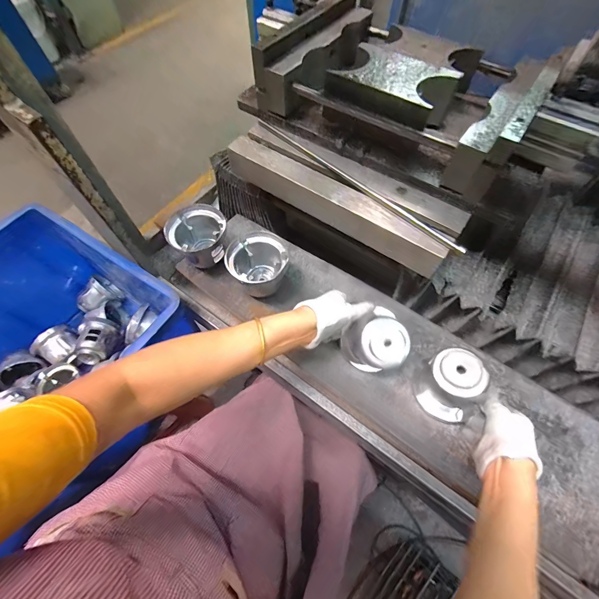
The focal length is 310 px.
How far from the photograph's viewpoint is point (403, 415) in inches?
16.96

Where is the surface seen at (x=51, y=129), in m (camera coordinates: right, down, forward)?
(-0.274, -0.187, 0.339)

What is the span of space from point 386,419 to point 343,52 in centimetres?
56.1

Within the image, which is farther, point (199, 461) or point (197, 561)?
point (199, 461)

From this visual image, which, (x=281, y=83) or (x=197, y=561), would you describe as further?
(x=281, y=83)

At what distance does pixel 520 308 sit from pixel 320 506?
0.438 meters

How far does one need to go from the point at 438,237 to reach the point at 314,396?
29.8 cm

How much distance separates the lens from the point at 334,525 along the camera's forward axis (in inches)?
20.02

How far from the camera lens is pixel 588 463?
0.395 m

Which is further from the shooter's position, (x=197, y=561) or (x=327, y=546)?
(x=327, y=546)

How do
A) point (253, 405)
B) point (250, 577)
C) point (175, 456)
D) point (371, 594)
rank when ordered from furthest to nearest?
point (371, 594), point (253, 405), point (175, 456), point (250, 577)

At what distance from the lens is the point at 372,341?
38.5 cm

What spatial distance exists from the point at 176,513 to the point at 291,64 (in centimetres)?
59.6

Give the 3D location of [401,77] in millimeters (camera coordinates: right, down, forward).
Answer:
(125, -272, 376)

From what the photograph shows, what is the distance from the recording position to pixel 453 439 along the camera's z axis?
0.411 meters

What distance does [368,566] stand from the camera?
84.2cm

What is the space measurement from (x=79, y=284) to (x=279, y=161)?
0.606 metres

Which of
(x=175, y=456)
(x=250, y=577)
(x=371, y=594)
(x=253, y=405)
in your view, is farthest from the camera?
(x=371, y=594)

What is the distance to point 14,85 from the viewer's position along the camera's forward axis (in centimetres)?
33.7

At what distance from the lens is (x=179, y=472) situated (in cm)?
46.1

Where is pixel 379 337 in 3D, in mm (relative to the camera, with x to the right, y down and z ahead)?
(101, 48, 384)

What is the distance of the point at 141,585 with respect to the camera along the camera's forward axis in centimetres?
27.1

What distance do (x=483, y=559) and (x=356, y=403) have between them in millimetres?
212
